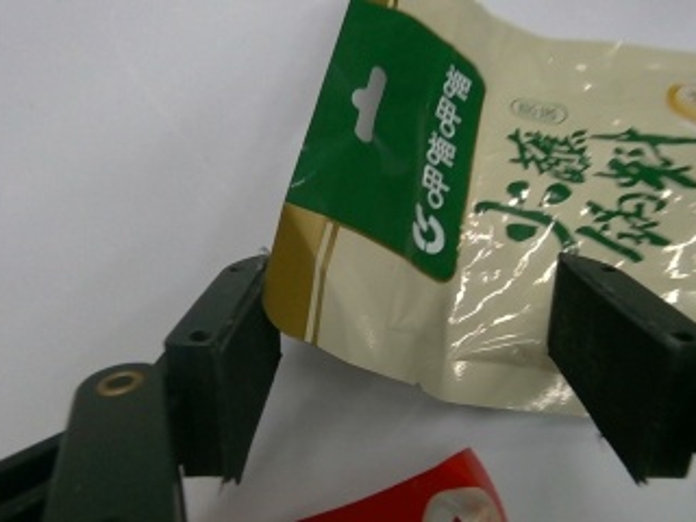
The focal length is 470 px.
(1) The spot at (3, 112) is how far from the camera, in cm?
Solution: Estimated at 15.4 centimeters.
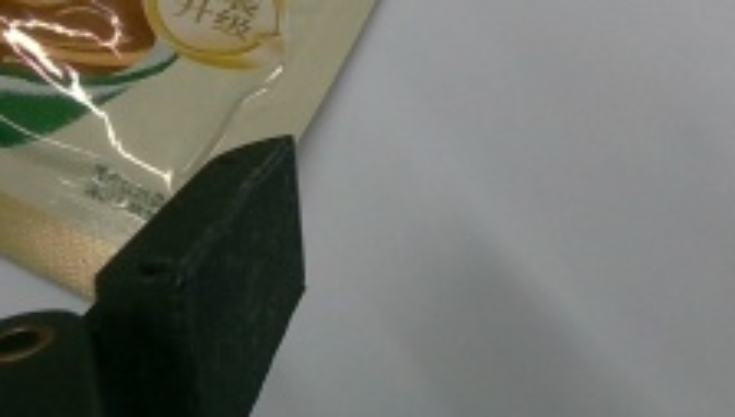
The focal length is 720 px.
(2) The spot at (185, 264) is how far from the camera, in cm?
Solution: Estimated at 6.9 centimeters.
